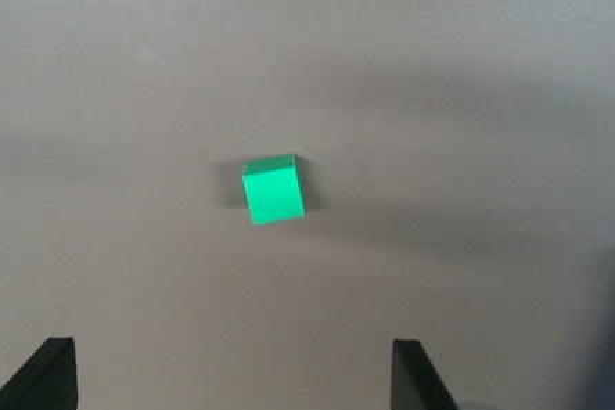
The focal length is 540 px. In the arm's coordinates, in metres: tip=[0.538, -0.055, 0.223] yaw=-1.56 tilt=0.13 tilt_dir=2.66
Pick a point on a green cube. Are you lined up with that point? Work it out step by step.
Green cube: at (272, 184)
Going straight down, the gripper lands at: (271, 204)
Gap right in the image ≈ 0.001 m
Gap up in the image ≈ 0.013 m
Image right, in the arm's axes = (cos(yaw), sin(yaw)) = (cos(-1.56), sin(-1.56)) = (0.011, -1.000)
Image up, in the arm's axes = (-sin(yaw), cos(yaw)) = (1.000, 0.011)
Move = gap right * image right + gap up * image up = 0.001 * (0.011, -1.000) + 0.013 * (1.000, 0.011) = (0.013, -0.001) m
New position = tip + move = (0.538, -0.055) + (0.013, -0.001) = (0.551, -0.056) m
Length of the move = sqrt(0.013^2 + (-0.001)^2) = 0.013 m
Lined up (within 0.02 m)? 0.013 < 0.02, so yes
